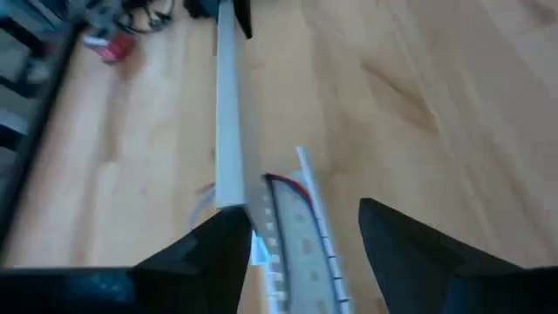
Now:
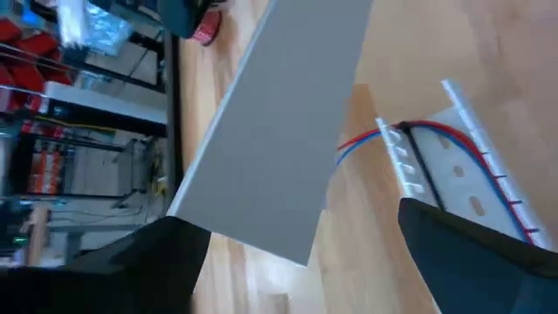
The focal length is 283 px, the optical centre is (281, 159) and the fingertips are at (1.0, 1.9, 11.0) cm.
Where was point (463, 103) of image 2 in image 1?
[309, 168]
